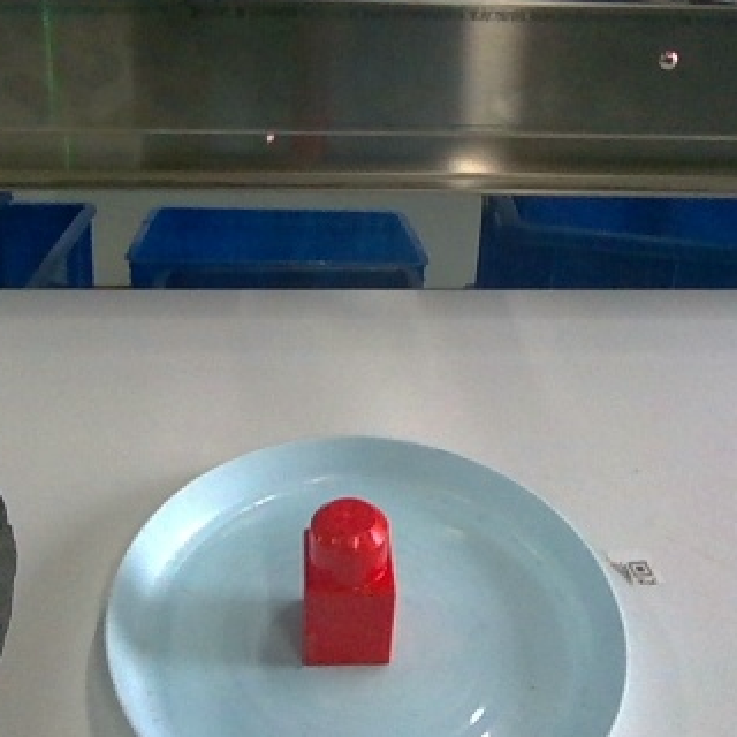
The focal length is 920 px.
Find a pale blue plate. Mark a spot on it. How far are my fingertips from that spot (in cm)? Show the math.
Where the fingertips would meet: at (399, 527), depth ≈ 10.1 cm
Pale blue plate: at (528, 719), depth ≈ 30.6 cm
Forward = object depth - fingertip depth = 30.6 - 10.1 = 20.5 cm
Right of the fingertips ≈ 6.1 cm
Down from the fingertips ≈ 11.2 cm
Distance = sqrt(forward^2 + right^2 + down^2) = sqrt(20.5^2 + 6.1^2 + 11.2^2) = 24.1 cm
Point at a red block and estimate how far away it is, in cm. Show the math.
Location: (348, 586)
Opposite edges: (305, 581), (394, 581)
Size in pixels = 394 - 305 = 89 px
Physical size ≈ 3.0 cm
Depth = focal length * physical size / size in pixels = 920 * 3.0 / 89 = 31.0 cm
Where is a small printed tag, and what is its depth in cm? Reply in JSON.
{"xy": [636, 565], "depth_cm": 37.6}
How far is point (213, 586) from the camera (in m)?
0.35
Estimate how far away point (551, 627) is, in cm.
33.7
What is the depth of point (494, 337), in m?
0.53
